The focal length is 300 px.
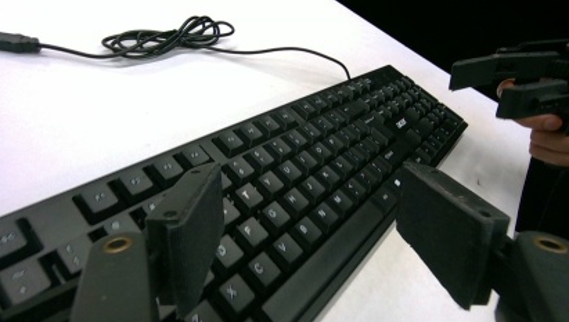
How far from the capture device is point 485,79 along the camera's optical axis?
0.857 feet

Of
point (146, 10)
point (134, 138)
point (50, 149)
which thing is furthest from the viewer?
point (146, 10)

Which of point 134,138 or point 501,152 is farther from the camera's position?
point 501,152

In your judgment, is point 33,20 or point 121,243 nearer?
point 121,243

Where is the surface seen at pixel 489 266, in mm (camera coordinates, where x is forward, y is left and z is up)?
(68, -47, -24)

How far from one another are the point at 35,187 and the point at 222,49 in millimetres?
206

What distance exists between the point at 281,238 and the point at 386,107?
0.684 feet

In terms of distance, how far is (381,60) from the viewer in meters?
0.451

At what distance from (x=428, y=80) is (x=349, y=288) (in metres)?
0.388

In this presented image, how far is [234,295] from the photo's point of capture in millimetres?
138

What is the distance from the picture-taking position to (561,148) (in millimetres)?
249

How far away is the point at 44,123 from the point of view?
188mm

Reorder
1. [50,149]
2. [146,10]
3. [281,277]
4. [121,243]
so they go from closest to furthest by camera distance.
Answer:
[121,243] → [281,277] → [50,149] → [146,10]

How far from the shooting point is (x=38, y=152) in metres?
0.174

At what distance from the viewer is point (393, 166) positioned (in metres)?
0.250

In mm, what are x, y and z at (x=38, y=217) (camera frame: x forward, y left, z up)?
(134, 111, -26)

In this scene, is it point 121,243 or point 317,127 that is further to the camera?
point 317,127

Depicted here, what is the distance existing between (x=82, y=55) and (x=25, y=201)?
0.433 ft

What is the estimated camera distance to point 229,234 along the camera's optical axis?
162 millimetres

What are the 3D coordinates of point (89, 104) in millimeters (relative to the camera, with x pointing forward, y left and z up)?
(210, 138, 40)

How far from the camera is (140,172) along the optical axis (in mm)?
161

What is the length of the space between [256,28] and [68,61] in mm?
219

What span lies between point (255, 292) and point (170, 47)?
0.234 m
